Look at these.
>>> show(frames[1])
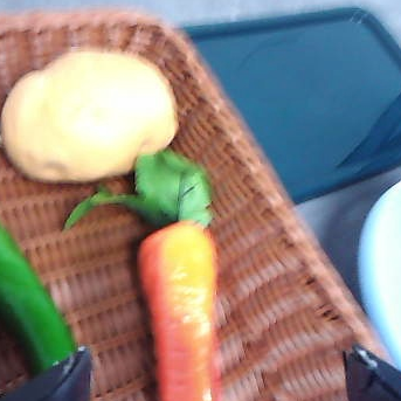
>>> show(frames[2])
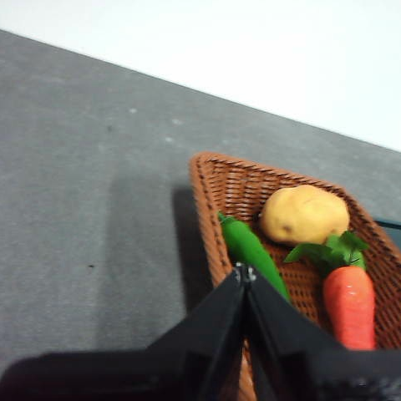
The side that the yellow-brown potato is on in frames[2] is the right.
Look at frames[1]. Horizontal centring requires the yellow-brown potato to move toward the right.
